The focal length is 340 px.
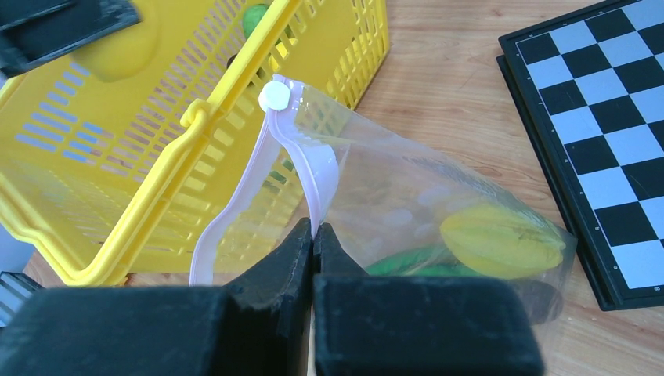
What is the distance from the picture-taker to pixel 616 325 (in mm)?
305

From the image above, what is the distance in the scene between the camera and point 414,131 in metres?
0.446

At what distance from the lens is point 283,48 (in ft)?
1.011

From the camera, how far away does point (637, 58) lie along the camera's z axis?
1.124ft

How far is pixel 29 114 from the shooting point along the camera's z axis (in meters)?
0.400

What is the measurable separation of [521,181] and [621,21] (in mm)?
201

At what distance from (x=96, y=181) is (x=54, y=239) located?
0.247m

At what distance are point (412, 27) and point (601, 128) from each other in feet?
0.964

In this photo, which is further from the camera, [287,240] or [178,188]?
[178,188]

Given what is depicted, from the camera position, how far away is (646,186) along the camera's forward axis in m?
0.302

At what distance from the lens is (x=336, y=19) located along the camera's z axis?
1.144ft

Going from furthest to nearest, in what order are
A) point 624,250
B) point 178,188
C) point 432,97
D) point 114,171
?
point 114,171, point 432,97, point 624,250, point 178,188

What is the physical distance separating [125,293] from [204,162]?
0.254 m

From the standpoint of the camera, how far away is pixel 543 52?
38.1 centimetres

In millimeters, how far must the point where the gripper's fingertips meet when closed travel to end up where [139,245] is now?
166

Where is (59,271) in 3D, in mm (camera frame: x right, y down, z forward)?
(-191, 61, 237)

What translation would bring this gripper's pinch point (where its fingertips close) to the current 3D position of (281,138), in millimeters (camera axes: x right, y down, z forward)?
(-17, -41, 14)

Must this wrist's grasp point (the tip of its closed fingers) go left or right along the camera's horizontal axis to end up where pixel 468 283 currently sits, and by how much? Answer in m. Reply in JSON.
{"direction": "right", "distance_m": 0.020}

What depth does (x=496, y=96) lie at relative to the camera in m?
0.422

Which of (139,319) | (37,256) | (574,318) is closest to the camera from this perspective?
(139,319)

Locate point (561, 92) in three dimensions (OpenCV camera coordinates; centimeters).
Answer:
(25.1, -10.1, 35.8)

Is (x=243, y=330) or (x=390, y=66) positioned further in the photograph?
(x=390, y=66)

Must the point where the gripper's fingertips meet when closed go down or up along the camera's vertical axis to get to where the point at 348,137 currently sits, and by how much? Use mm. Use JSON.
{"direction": "up", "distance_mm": 46}

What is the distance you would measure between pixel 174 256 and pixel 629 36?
0.508 meters

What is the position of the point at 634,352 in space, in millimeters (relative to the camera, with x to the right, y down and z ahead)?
(270, 146, 295)

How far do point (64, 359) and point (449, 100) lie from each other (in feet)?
1.545

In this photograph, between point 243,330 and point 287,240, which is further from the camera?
point 287,240
